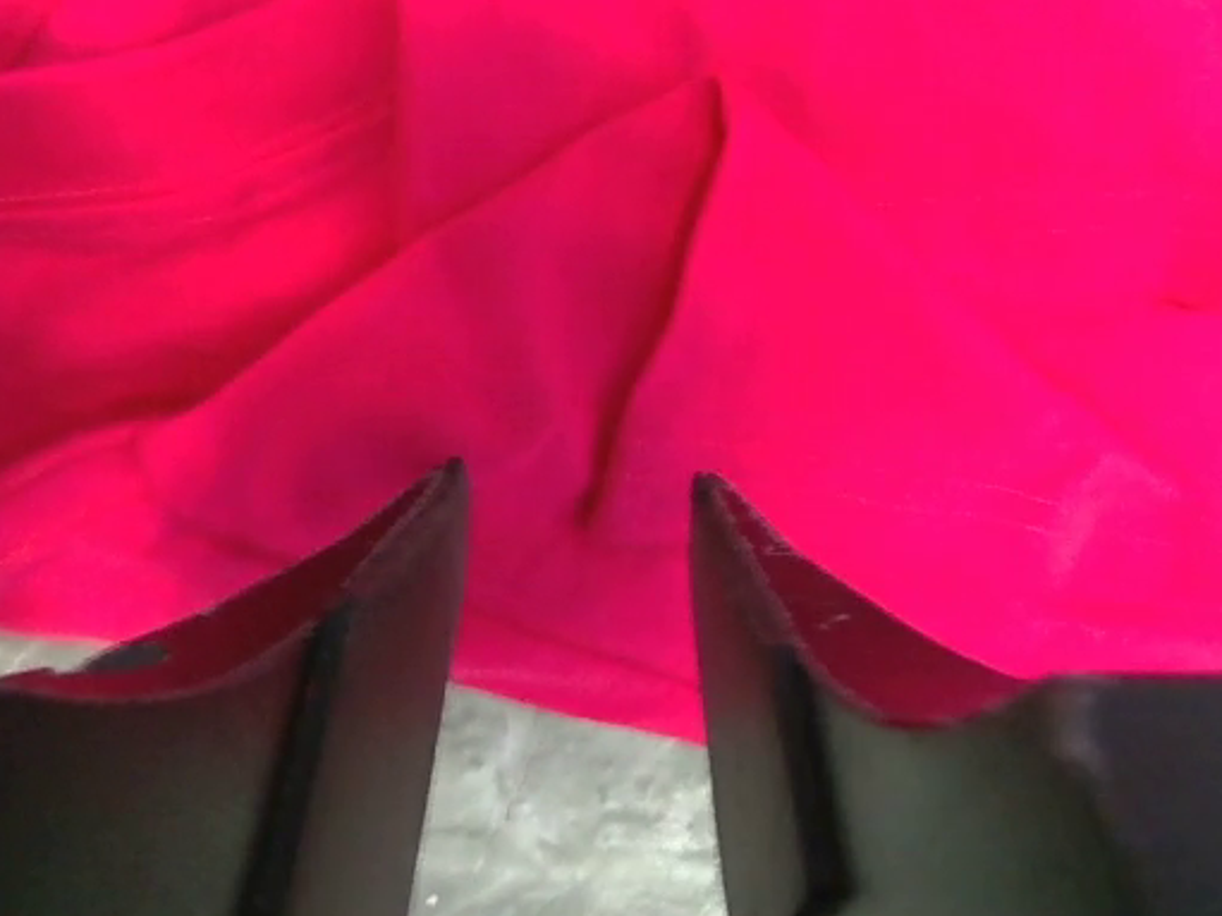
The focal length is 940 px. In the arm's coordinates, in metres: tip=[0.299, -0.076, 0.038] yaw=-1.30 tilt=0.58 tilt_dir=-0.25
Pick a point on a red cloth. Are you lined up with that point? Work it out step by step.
Red cloth: at (895, 163)
Going straight down, the gripper lands at: (546, 437)
Error right in the image ~ 0.063 m
Error up in the image ~ 0.046 m
Image right, in the arm's axes = (cos(yaw), sin(yaw)) = (cos(-1.30), sin(-1.30)) = (0.267, -0.964)
Image up, in the arm's axes = (-sin(yaw), cos(yaw)) = (0.964, 0.267)
Move = error right * image right + error up * image up = 0.063 * (0.267, -0.964) + 0.046 * (0.964, 0.267) = (0.061, -0.048) m
New position = tip + move = (0.299, -0.076) + (0.061, -0.048) = (0.360, -0.124) m
Distance to move = sqrt(0.061**2 + (-0.048)**2) = 0.078 m
Lined up (within 0.02 m)? 0.078 >= 0.02, so no
